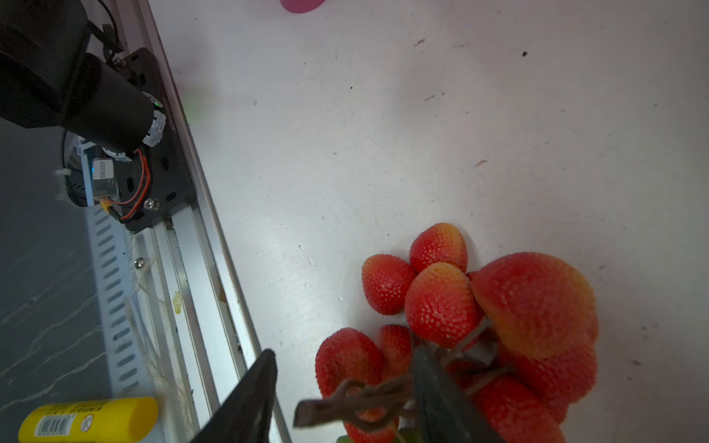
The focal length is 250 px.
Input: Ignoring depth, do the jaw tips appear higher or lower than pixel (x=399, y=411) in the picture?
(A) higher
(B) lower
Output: (A) higher
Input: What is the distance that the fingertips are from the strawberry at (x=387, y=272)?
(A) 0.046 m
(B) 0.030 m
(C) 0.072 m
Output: (C) 0.072 m
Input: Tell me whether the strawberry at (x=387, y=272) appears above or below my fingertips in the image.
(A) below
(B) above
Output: (B) above
